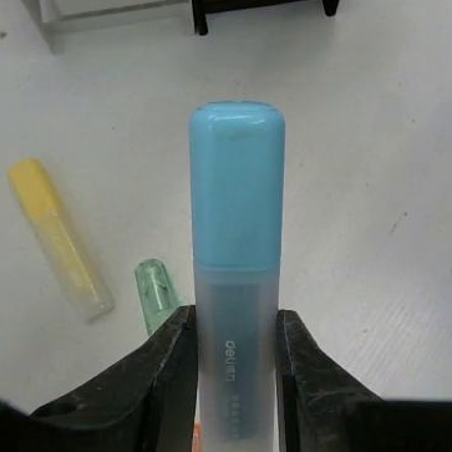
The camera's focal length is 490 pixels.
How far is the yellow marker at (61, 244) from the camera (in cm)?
33.1
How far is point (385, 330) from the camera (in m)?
0.341
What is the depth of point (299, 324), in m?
0.127
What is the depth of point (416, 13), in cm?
38.5
